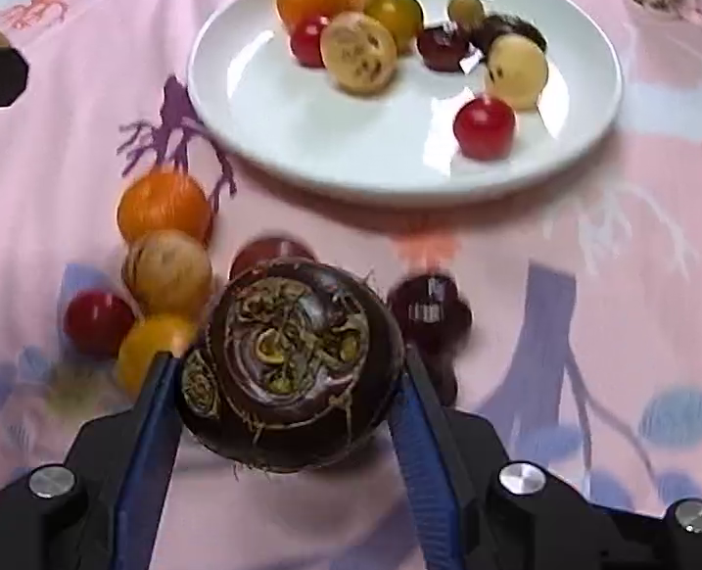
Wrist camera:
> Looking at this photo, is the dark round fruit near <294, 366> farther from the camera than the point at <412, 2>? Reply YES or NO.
NO
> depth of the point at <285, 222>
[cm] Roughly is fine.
29 cm
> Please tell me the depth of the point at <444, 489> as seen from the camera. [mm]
82 mm
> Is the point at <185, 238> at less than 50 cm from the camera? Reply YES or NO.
YES
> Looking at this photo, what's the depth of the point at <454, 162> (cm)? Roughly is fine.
30 cm
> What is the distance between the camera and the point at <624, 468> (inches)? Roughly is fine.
8 in
